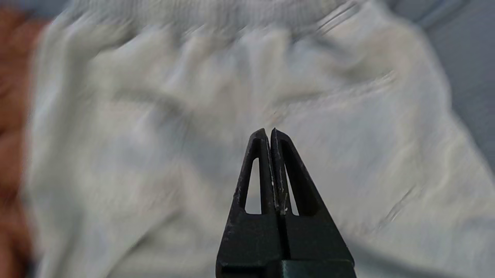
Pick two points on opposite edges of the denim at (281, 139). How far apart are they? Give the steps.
Real size: about 50.7 cm
Opposite edges: (27, 139), (472, 139)
Size in the image = 472 - 27 = 445 px
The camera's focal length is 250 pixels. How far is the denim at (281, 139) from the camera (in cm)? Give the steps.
Depth = focal length * real size / size in the image = 250 * 50.7 / 445 = 28.5 cm
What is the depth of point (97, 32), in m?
0.270
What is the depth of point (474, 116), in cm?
26.2
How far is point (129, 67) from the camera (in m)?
0.283
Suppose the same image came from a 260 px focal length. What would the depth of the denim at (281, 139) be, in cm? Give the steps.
Depth = focal length * real size / size in the image = 260 * 50.7 / 445 = 29.6 cm
